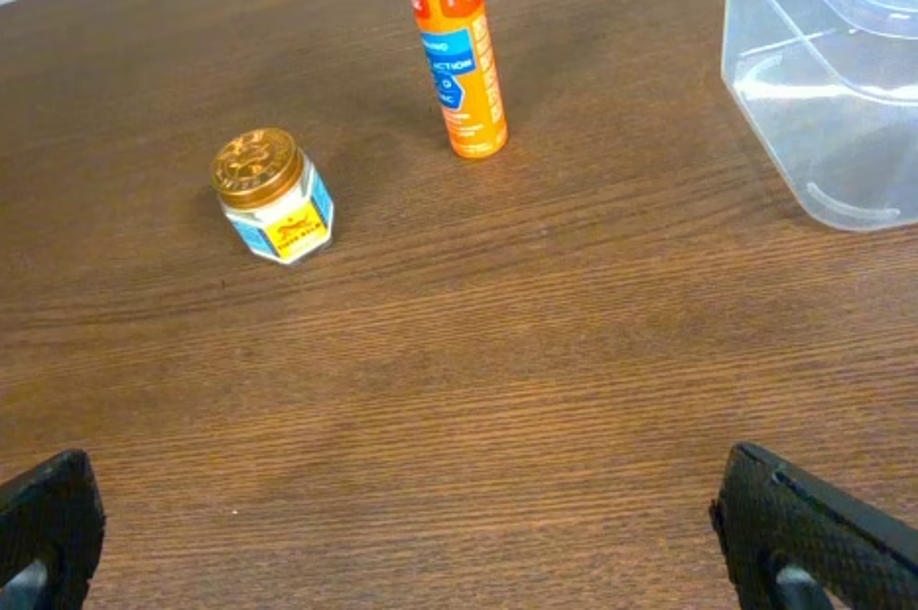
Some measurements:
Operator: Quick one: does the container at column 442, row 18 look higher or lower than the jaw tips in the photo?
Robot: higher
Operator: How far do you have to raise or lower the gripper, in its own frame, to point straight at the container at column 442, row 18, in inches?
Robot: 1.8 in up
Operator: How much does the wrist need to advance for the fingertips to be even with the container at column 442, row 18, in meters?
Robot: 0.195 m
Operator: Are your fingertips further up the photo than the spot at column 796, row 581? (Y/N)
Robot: Y
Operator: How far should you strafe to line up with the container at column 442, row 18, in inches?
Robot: 0.4 in to the right
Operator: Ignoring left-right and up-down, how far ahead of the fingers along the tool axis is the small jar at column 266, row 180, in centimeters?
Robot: 17.8 cm
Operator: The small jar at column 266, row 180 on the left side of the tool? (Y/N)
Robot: Y
